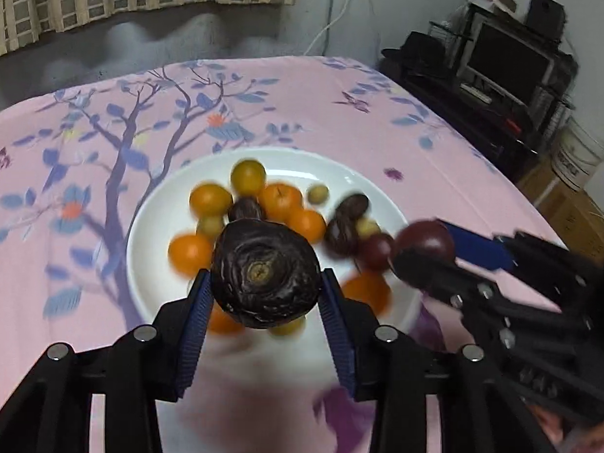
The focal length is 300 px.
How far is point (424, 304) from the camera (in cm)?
24.2
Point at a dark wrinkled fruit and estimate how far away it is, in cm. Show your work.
Location: (267, 282)
Opposite edges: (211, 273), (320, 273)
Size in the image = 320 - 211 = 109 px
Physical size ~ 4.2 cm
Depth = focal length * physical size / size in the image = 300 * 4.2 / 109 = 11.6 cm
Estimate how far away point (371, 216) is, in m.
0.299
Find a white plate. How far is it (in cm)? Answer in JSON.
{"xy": [253, 356], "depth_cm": 20.1}
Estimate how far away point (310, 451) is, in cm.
15.6
